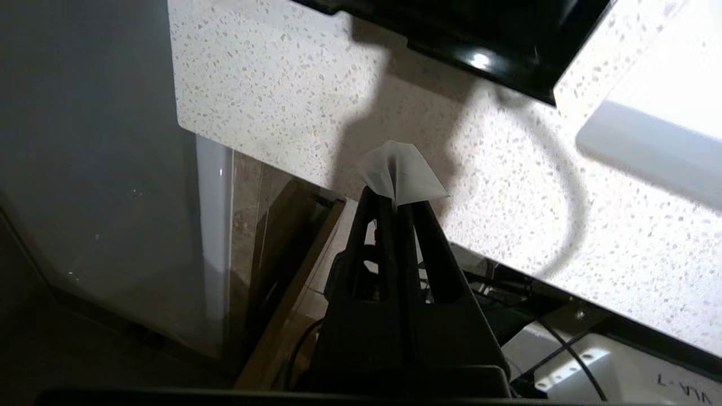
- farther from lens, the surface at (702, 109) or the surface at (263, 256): The surface at (263, 256).
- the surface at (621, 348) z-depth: 0.41 m.
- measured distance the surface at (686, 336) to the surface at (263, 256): 0.86 m.
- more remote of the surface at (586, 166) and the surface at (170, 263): The surface at (170, 263).
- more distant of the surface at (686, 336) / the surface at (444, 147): The surface at (686, 336).
